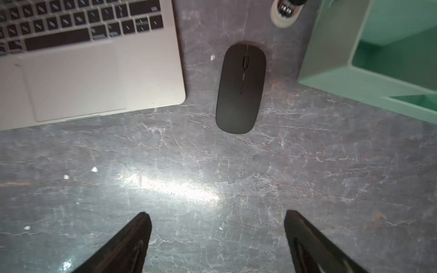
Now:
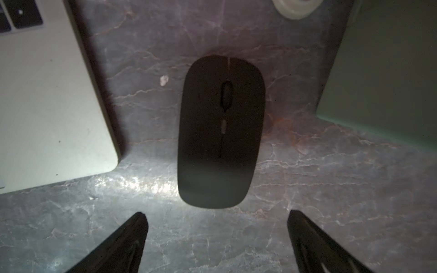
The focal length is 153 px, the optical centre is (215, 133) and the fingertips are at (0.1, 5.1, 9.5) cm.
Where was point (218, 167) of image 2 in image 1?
[240, 101]
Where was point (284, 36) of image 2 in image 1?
[277, 36]
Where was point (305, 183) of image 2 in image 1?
[292, 126]
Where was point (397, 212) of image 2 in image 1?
[361, 156]
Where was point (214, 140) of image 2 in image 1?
[238, 84]
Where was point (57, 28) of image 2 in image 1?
[168, 30]
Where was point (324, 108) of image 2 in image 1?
[301, 75]
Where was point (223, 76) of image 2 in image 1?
[244, 53]
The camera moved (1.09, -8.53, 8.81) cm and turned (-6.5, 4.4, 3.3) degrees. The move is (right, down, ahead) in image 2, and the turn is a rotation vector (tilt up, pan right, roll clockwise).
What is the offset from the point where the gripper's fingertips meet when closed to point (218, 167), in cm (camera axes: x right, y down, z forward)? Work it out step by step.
Match in image 1: (240, 101)
Lens distortion: small
Corrected for the turn = (240, 101) rotated by (6.5, -4.4, -3.3) degrees = (226, 82)
Shift in y = 82 - 167 = -85 px
Pixels from centre = 82 - 133 = -51 px
Depth = (focal length * move down - pixels from centre * move ahead) / shift = (153 * (-8.53) - (-51) * 8.81) / (-85) = (-1305.09 - (-449.31)) / (-85) = -855.78 / (-85) = 10.1 cm
Right of the camera = (x - centre x) * depth / focal length = (218 - 215) * 10.1 / 153 = 0.2 cm
Down from the camera = (y - centre y) * depth / focal length = (167 - 133) * 10.1 / 153 = 2.2 cm
Offset = (right, down, depth) - fingertips = (0.2, 2.2, 10.1) - (0.1, 5.1, 9.5) = (0.1, -2.9, 0.6) cm
Would the fingertips close on that exact spot? no
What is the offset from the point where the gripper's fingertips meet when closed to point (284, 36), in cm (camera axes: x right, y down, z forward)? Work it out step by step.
Match in image 1: (277, 36)
Lens distortion: small, but non-square pixels can throw off triangulation
Depth ≈ 11.1 cm
Right of the camera ≈ 5.0 cm
Down from the camera ≈ -6.6 cm
Offset = (right, down, depth) - fingertips = (5.0, -6.6, 11.1) - (0.1, 5.1, 9.5) = (4.9, -11.7, 1.6) cm
Would the fingertips close on that exact spot? no
